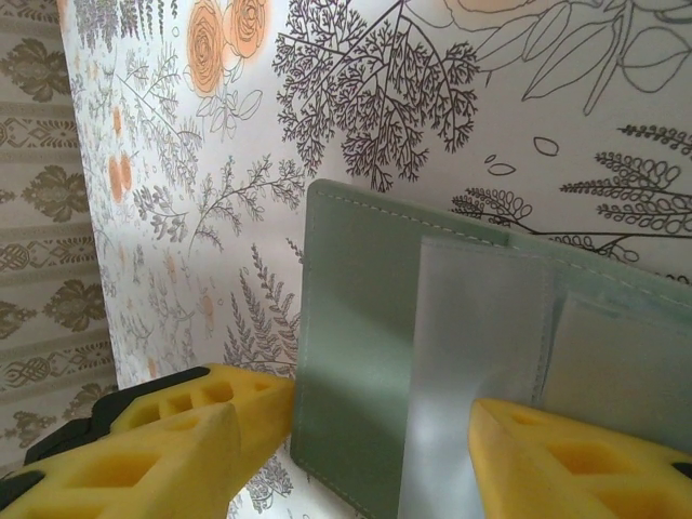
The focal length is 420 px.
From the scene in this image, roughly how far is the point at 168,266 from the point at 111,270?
191 millimetres

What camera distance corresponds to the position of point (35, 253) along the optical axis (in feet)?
1.66

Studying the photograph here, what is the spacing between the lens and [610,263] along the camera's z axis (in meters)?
0.07

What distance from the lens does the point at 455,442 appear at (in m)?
0.10

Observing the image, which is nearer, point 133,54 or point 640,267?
point 640,267

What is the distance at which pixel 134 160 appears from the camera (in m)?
0.30

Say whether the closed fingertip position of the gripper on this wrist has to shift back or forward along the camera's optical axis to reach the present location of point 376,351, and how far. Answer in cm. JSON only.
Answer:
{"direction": "forward", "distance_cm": 2.0}

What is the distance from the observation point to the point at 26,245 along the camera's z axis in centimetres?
49.9

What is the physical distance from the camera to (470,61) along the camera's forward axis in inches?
3.57

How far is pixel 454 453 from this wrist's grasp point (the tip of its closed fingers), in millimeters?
26

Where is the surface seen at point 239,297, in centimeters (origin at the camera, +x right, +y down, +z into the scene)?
(-5.2, 1.8, 20.0)

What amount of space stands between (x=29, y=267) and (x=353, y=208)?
550 mm

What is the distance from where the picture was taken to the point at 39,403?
0.52 m

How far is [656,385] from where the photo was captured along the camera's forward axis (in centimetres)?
7.1

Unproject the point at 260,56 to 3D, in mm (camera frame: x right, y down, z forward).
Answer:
(-33, -74, 154)

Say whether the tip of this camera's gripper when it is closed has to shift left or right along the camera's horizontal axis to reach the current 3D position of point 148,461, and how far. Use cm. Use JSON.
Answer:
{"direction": "left", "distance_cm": 3.5}

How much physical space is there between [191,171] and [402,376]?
167 millimetres

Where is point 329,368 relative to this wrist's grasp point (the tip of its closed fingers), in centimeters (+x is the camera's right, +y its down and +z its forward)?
(-0.7, -0.2, 3.5)

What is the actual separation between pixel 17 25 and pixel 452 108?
0.59 meters

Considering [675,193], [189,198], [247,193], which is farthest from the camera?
[189,198]

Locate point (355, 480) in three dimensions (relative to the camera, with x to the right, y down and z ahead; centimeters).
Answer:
(0.2, 6.8, 13.0)

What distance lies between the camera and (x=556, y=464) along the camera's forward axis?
0.06 meters

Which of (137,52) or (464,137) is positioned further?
(137,52)

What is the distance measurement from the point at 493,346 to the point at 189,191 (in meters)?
0.19

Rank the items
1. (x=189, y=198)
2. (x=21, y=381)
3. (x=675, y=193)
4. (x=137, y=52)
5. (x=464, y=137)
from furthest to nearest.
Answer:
(x=21, y=381) → (x=137, y=52) → (x=189, y=198) → (x=464, y=137) → (x=675, y=193)

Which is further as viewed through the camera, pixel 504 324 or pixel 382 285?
pixel 382 285

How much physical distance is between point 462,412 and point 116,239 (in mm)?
385
